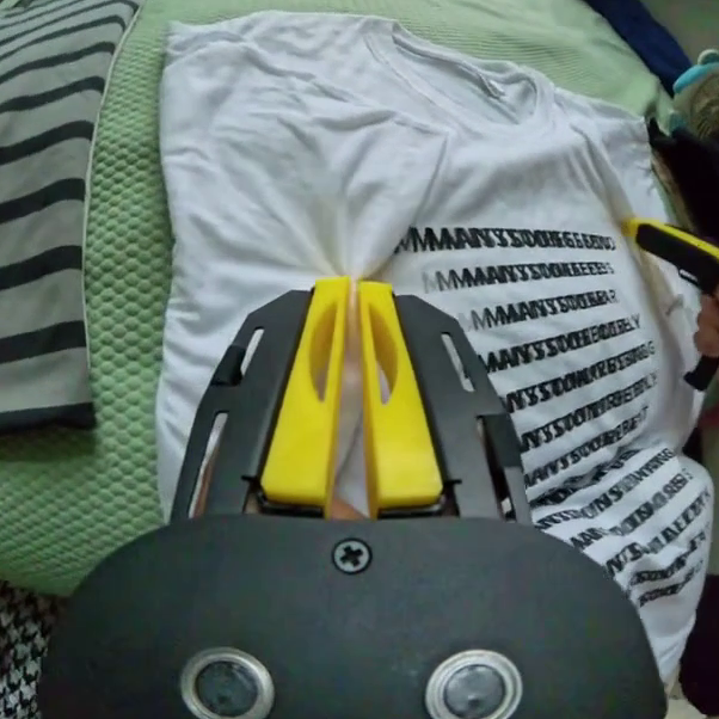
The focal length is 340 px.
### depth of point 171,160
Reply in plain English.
The depth at point 171,160 is 5.7 inches.

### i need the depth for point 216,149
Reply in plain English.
In camera coordinates, point 216,149 has a depth of 6.1 inches.

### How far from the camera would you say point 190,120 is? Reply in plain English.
Point 190,120 sits 5.9 inches from the camera.

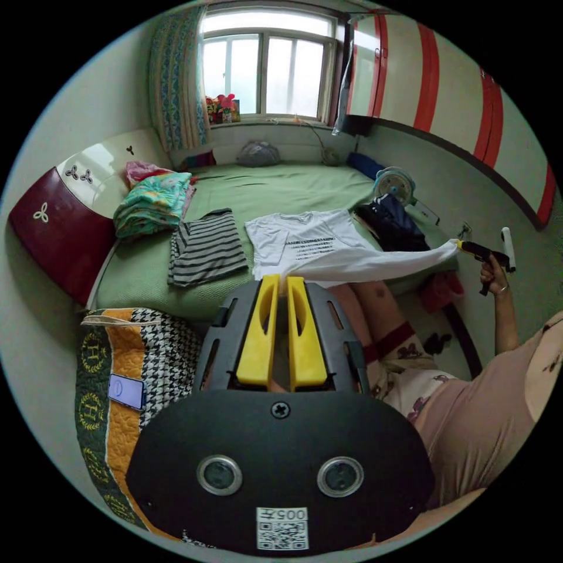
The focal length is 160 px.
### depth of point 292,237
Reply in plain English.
The depth at point 292,237 is 27.9 inches.

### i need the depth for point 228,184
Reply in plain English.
In camera coordinates, point 228,184 has a depth of 43.3 inches.

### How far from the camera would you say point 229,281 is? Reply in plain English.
Point 229,281 sits 22.3 inches from the camera.

